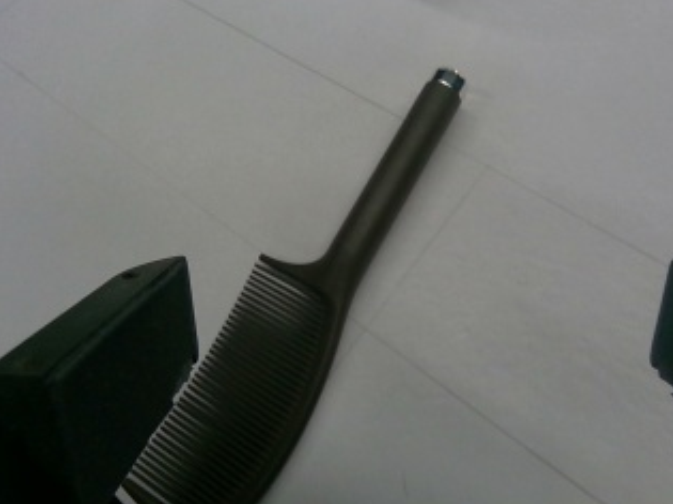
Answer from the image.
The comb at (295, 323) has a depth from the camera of 194 millimetres.
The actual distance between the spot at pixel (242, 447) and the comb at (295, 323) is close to 51 millimetres.
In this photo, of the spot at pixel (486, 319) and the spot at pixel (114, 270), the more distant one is the spot at pixel (114, 270).
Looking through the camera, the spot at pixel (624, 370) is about 167 millimetres away.
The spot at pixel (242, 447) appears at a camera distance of 184 millimetres.
